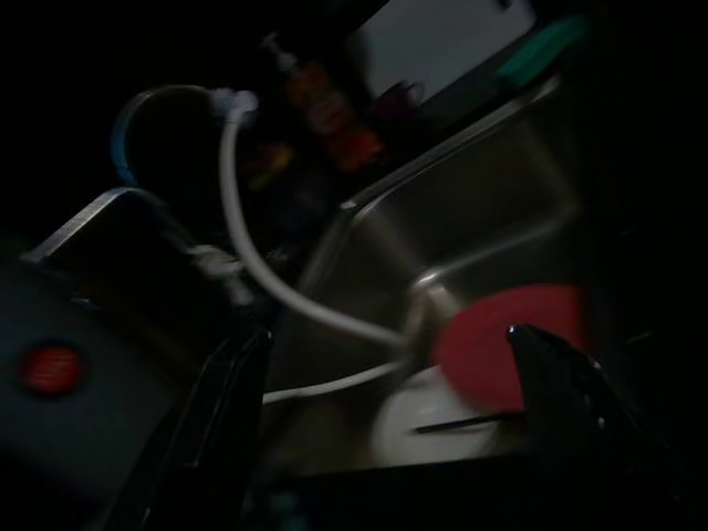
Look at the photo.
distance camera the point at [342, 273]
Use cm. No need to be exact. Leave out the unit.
66

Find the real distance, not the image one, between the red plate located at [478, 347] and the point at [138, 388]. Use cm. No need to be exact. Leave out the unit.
36

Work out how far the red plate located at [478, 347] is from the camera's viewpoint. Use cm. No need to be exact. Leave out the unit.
53

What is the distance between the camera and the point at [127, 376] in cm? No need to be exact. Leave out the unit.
38

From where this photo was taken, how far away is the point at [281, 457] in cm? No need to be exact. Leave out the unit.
45

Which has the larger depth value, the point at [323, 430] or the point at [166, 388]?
point at [323, 430]

